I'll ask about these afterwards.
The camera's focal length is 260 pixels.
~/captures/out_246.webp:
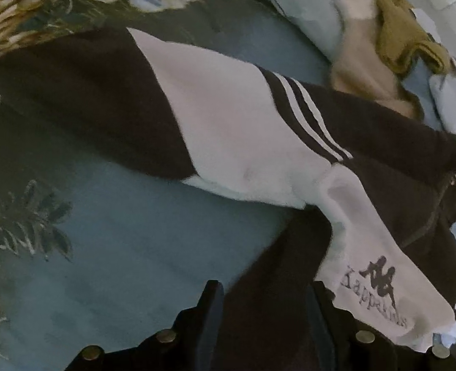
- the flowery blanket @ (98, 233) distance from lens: 0.194 m
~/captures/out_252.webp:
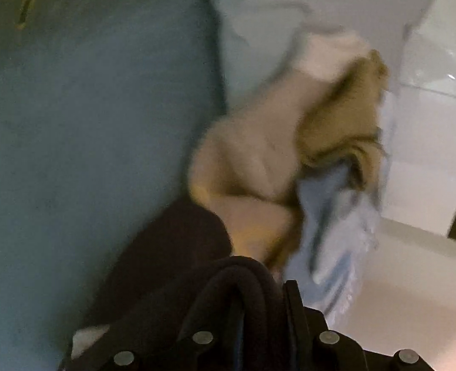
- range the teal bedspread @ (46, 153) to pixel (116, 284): 0.108 m
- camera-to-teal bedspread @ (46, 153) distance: 0.125 m
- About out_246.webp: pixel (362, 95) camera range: 0.290 m
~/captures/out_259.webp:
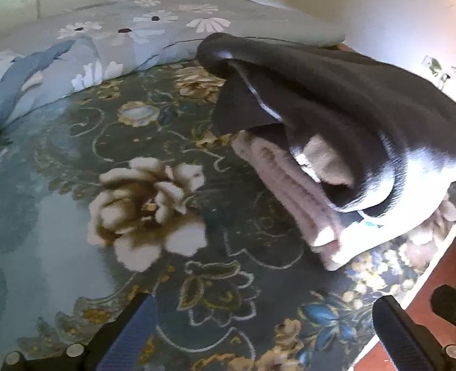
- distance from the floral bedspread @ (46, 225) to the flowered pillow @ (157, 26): 0.563 m
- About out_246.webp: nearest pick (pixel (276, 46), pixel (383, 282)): Pixel (383, 282)
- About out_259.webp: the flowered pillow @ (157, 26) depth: 0.578 m
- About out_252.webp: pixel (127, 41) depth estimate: 0.146 m
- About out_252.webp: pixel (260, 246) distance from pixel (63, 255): 0.164 m
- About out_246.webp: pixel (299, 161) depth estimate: 0.215 m
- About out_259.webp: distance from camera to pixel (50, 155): 0.344 m
